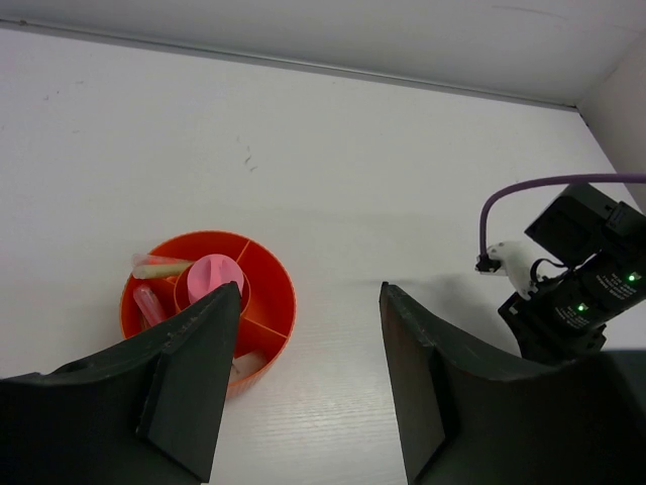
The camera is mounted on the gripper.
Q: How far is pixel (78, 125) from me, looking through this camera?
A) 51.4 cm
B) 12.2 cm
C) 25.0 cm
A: A) 51.4 cm
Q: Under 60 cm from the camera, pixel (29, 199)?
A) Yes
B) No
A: A) Yes
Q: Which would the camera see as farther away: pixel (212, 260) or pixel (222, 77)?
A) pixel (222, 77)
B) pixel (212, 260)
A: A) pixel (222, 77)
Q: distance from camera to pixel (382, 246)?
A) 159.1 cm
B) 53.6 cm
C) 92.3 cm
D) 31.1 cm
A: B) 53.6 cm
